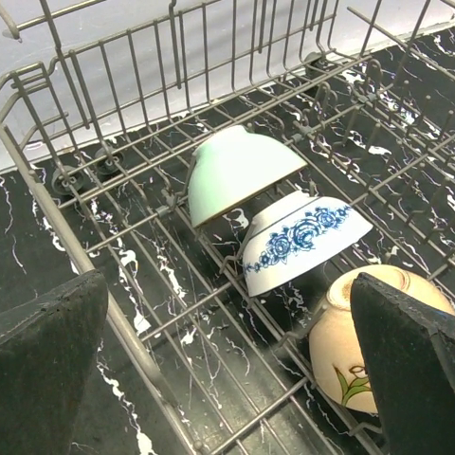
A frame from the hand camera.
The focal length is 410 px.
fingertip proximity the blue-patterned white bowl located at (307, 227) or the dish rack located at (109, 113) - The blue-patterned white bowl.
